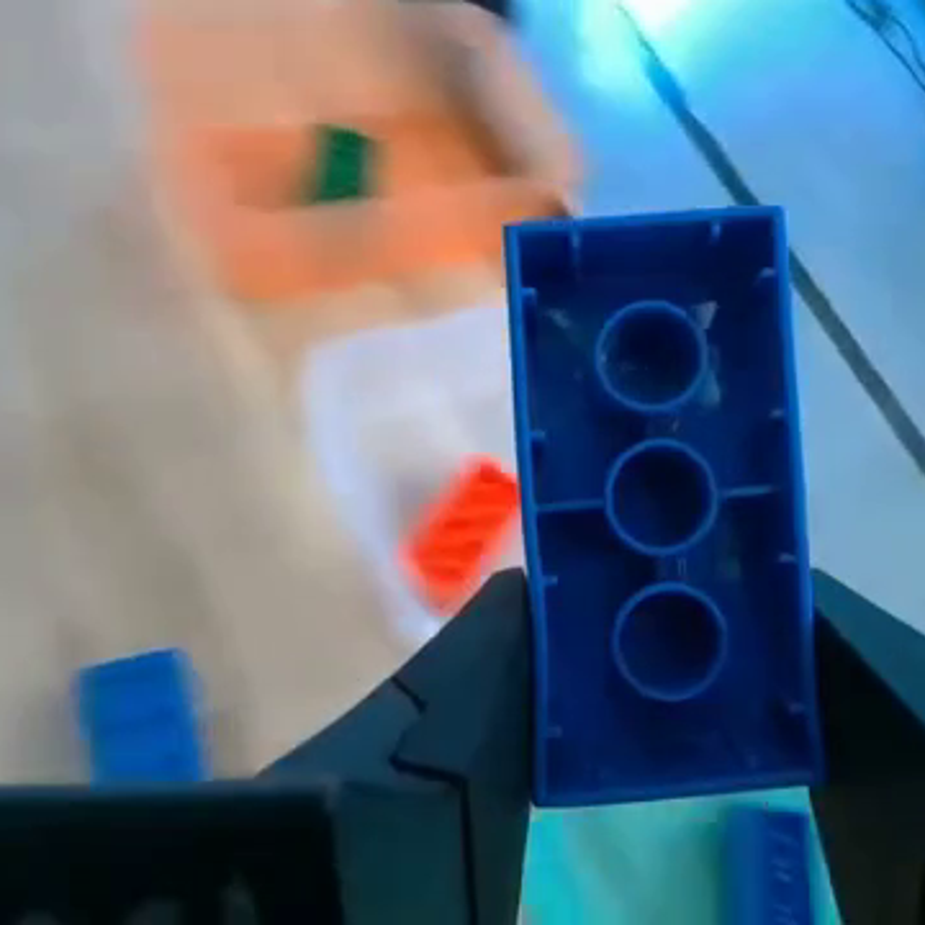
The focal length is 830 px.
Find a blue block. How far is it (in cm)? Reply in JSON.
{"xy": [651, 294], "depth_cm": 10.1}
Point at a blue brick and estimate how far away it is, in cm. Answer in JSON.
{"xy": [772, 864], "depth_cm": 34.1}
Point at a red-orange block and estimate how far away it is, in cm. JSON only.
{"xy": [468, 522], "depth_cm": 35.4}
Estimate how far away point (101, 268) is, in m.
0.368
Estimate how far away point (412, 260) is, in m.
0.425
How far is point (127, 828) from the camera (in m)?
0.035
